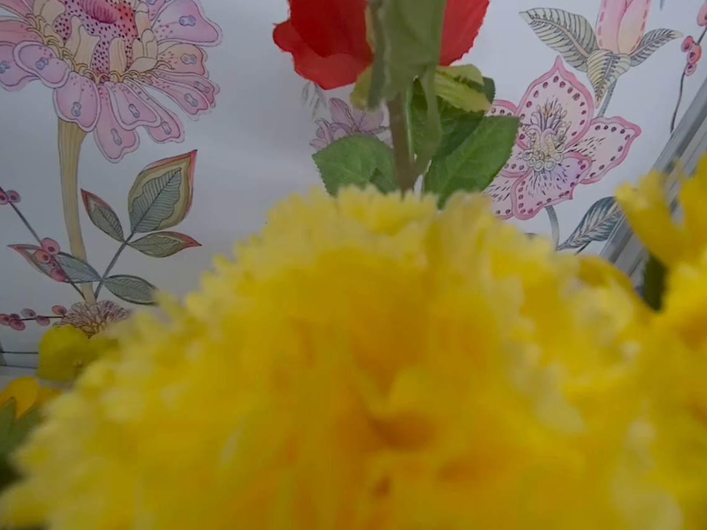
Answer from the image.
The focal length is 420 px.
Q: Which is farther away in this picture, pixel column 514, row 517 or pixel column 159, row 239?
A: Pixel column 159, row 239.
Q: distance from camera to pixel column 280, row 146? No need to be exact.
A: Somewhere near 0.35 m.
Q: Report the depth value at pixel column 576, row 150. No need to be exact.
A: It's roughly 0.36 m from the lens.
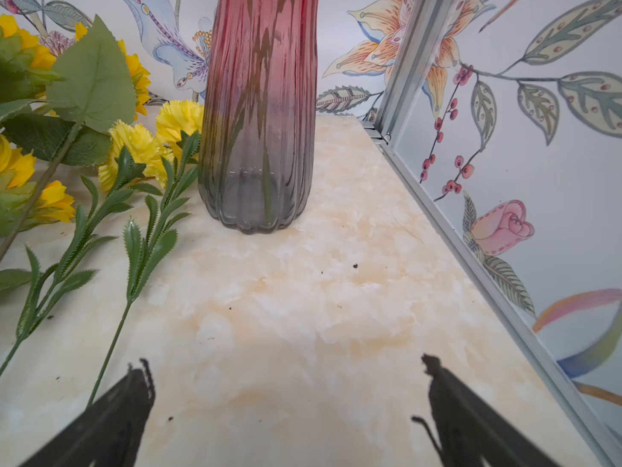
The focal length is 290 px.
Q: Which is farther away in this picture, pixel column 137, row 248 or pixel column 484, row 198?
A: Pixel column 484, row 198.
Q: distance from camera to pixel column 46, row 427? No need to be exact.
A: Somewhere near 0.14 m.
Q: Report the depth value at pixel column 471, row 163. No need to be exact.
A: It's roughly 0.37 m from the lens.
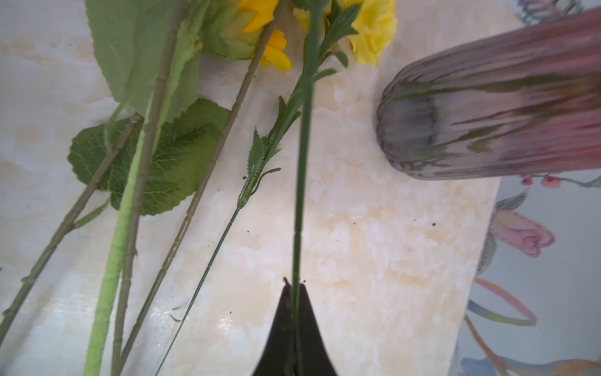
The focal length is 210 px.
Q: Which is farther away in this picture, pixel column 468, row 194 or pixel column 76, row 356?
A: Pixel column 468, row 194.
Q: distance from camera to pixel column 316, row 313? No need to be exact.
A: Somewhere near 0.20 m.
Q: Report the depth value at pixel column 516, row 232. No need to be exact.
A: It's roughly 0.33 m from the lens.
